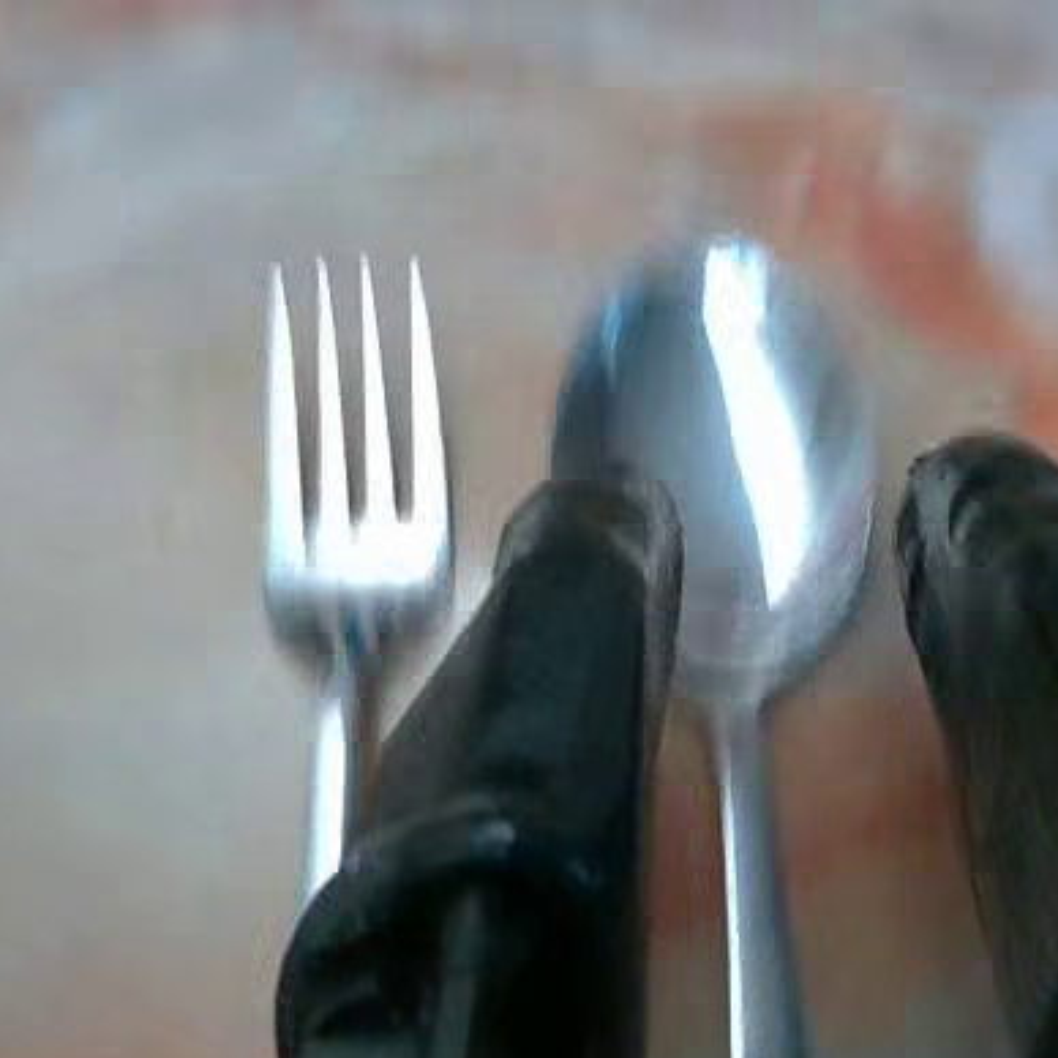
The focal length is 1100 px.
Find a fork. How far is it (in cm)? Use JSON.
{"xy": [350, 579], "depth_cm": 12.8}
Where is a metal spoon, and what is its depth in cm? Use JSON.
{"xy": [707, 383], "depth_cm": 13.6}
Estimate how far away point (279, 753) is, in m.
0.116
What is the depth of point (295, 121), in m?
0.203
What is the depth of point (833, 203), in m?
0.191
